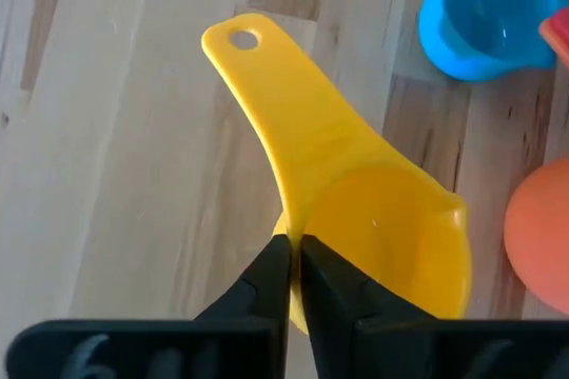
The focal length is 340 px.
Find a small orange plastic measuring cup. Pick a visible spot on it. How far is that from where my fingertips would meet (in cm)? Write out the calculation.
Where the fingertips would meet: pixel (297, 252), depth: about 11.0 cm
Small orange plastic measuring cup: pixel (363, 200), depth: about 12.2 cm
Ahead = object depth - fingertip depth = 12.2 - 11.0 = 1.2 cm
Right of the fingertips: about 2.5 cm
Down from the fingertips: about -1.6 cm
Distance = sqrt(ahead^2 + right^2 + down^2) = sqrt(1.2^2 + 2.5^2 + (-1.6)^2) = 3.2 cm
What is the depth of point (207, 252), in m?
0.169
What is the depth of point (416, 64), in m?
0.181
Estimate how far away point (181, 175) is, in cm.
17.2
